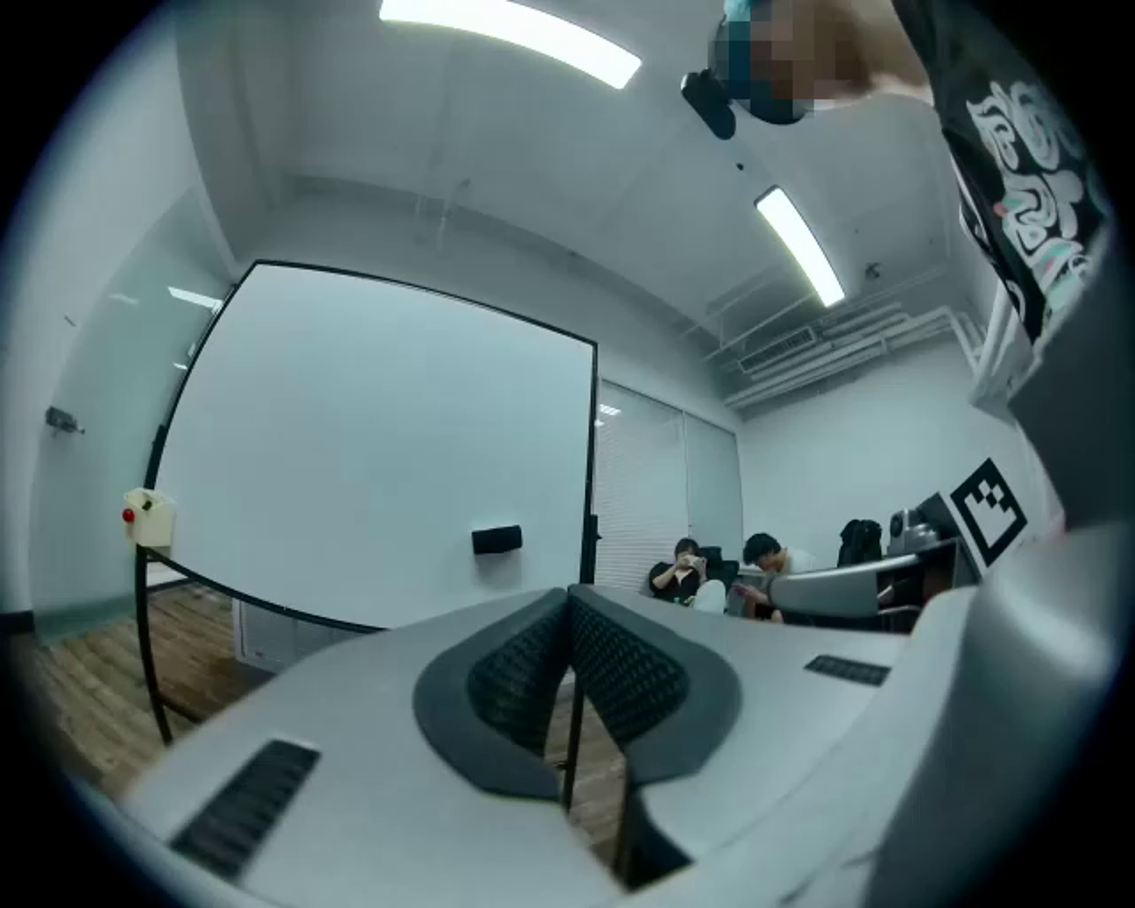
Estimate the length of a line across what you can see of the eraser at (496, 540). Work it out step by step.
True size ≈ 10.7 cm
Edges: (473, 544), (522, 537)
Size in pixels = √((522 - 473)² + (544 - 537)²) = 49 px
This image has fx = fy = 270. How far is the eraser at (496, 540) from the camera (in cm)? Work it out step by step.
Depth = focal length · true size / size in pixels = 270 · 10.7 / 49 = 59.0 cm
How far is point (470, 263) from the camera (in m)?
1.88
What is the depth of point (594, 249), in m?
2.15
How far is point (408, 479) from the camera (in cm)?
53.1
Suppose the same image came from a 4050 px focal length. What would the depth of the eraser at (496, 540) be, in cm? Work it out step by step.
Depth = focal length · true size / size in pixels = 4050 · 10.7 / 49 = 884.4 cm
